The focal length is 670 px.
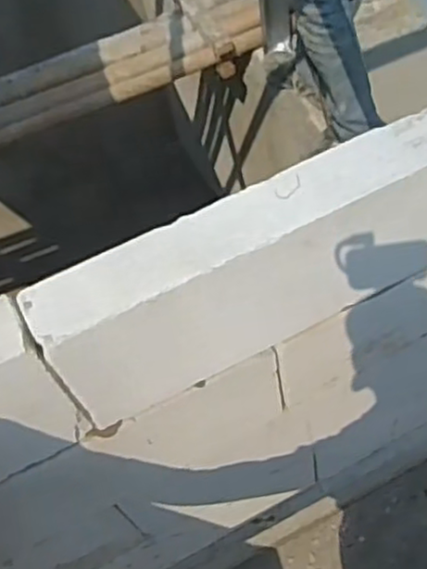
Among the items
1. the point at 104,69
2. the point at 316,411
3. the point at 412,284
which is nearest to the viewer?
the point at 412,284

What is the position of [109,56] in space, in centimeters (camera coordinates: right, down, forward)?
(-27.3, -60.9, 199.1)

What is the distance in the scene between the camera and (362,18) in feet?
7.158

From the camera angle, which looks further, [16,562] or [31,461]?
[16,562]

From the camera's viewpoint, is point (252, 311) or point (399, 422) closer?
point (252, 311)

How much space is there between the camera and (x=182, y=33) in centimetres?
198.5

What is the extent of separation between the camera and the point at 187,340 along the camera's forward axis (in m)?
0.731

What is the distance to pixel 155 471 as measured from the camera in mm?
934

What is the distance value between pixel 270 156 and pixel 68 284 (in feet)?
5.441

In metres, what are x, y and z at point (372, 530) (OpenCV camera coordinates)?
(0.350, 0.543, 1.389)

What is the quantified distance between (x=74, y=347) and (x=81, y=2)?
7.918 feet

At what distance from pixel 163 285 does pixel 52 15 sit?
7.860 ft

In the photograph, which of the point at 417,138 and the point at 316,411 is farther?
the point at 316,411

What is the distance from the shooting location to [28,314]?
65.2 cm

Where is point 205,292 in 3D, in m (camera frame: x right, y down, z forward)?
(-0.007, 0.010, 0.679)

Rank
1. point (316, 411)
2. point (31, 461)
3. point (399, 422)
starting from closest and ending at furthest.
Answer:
point (31, 461)
point (316, 411)
point (399, 422)

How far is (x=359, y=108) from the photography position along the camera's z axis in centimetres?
164.6

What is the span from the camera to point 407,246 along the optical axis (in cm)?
79.3

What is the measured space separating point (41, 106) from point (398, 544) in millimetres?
1467

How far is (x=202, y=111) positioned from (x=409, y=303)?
6.934 ft

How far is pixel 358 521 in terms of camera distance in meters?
1.408

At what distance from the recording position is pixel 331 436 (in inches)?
44.01

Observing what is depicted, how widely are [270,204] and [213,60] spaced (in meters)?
1.379
